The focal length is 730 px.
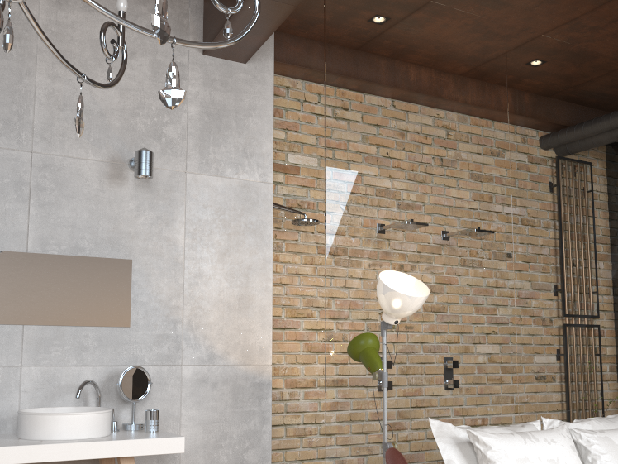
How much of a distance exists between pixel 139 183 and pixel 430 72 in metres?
1.90

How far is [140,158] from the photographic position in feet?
13.1

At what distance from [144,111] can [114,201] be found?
570mm

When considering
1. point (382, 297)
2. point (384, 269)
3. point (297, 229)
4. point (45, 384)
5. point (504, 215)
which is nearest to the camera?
point (382, 297)

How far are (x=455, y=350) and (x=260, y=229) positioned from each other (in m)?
1.39

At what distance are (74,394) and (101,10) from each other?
101 inches

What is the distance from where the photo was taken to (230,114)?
14.9ft

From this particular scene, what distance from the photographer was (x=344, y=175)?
13.6 feet

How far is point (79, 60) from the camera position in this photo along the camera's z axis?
413 centimetres

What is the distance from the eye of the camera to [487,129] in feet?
15.6

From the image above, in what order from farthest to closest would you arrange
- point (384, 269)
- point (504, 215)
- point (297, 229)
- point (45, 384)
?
1. point (297, 229)
2. point (504, 215)
3. point (384, 269)
4. point (45, 384)

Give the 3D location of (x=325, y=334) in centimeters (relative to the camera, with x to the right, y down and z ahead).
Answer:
(9, 55, 393)

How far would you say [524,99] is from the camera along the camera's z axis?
16.3 ft

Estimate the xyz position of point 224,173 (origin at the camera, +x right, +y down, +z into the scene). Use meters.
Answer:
(-0.51, -0.36, 4.47)

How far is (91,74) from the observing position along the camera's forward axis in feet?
13.6

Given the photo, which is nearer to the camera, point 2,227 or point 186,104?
point 2,227

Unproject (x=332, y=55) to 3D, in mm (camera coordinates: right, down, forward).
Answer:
(134, -1006, 4224)

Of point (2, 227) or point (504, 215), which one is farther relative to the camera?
point (504, 215)

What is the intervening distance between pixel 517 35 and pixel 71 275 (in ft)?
10.8

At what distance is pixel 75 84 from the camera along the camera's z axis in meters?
4.10

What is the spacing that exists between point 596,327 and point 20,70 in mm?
3971

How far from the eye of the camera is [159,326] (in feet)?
13.5

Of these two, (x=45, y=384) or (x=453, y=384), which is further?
(x=453, y=384)
